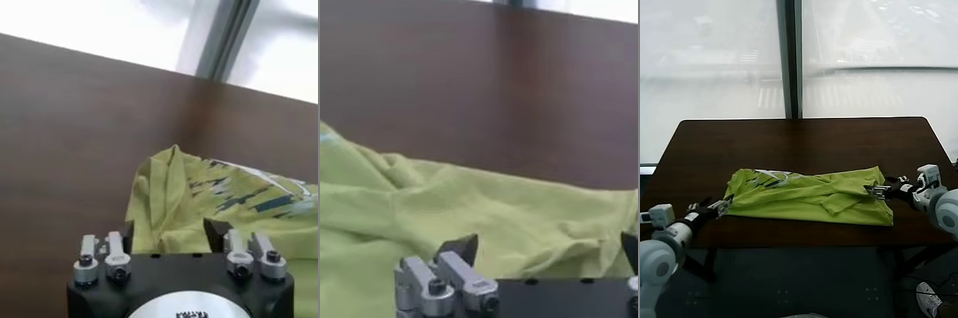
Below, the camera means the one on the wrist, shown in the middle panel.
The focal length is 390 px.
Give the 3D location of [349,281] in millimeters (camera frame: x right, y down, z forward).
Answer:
(-96, 93, 310)

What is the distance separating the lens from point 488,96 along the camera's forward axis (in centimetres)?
47.1

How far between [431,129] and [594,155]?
183 millimetres

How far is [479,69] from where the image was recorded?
514 mm

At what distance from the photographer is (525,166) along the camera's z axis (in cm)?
38.5

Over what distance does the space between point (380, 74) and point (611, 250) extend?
391mm

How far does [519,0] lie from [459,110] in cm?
43.1

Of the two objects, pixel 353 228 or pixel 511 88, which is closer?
pixel 353 228

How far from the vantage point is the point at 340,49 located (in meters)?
0.601

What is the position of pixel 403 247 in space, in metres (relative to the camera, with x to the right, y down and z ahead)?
(-0.058, 0.070, 0.319)

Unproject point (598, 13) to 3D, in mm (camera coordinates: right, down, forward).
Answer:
(235, -286, 725)

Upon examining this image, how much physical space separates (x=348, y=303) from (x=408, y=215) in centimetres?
7.7

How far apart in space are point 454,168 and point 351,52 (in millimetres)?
321

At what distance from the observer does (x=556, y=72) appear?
48.5cm

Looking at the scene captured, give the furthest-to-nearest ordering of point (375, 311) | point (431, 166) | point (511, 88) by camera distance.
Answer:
point (511, 88) → point (431, 166) → point (375, 311)

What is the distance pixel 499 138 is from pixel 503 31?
0.231 metres

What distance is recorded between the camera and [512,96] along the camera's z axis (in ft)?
1.523

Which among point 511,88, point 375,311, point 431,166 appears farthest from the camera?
point 511,88

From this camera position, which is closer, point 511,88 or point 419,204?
point 419,204

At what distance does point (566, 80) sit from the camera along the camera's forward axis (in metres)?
0.471

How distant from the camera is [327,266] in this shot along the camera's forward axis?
31.7 centimetres

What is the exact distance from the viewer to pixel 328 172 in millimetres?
383

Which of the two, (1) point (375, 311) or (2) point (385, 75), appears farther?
(2) point (385, 75)
